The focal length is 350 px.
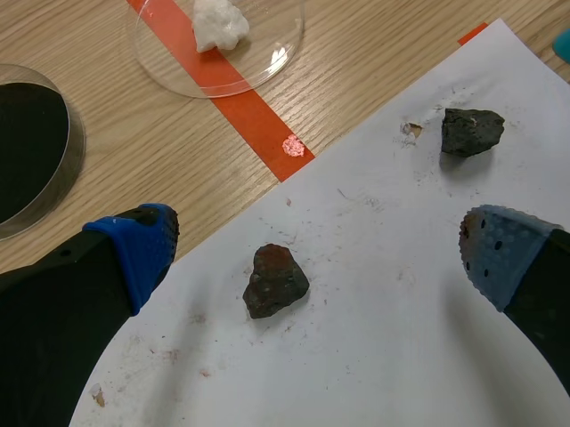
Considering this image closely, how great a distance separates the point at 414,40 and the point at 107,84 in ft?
0.519

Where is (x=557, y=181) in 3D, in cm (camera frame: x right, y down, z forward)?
(11.7, -1.7, 15.0)

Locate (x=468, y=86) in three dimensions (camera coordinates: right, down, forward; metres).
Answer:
(0.086, -0.064, 0.166)

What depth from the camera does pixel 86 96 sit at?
0.580 ft

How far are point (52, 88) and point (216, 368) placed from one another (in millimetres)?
159

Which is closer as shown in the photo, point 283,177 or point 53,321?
point 53,321

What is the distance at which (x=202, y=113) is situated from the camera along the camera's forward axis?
17.0cm

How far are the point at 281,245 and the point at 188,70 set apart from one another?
10.3 centimetres

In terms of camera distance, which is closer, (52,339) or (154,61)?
(52,339)

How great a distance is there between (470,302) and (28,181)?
0.659 feet

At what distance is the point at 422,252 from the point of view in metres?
0.145

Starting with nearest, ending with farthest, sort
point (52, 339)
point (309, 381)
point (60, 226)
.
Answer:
point (52, 339) → point (309, 381) → point (60, 226)

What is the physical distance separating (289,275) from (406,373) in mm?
59

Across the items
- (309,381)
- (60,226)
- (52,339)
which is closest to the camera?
(52,339)

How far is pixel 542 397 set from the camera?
0.419ft

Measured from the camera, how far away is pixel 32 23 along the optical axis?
7.57 inches

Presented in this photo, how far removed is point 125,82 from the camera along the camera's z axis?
178 mm

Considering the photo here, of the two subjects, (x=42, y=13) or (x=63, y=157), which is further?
(x=42, y=13)

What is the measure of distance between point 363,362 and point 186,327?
0.234ft

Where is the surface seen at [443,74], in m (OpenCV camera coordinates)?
(0.075, -0.071, 0.168)

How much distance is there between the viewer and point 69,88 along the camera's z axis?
0.587 ft

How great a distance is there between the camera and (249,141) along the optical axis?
0.164 metres

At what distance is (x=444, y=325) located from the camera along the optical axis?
13.6cm
